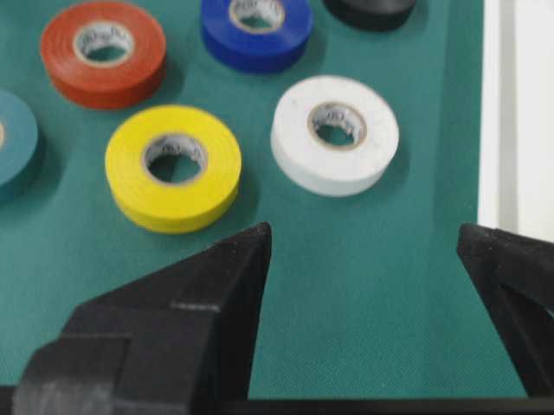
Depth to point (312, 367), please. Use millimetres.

283

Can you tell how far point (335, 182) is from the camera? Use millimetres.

315

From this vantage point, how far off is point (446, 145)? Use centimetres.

35.9

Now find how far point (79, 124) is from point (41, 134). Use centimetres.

2.2

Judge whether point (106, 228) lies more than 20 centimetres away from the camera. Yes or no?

yes

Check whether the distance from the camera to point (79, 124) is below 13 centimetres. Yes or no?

no

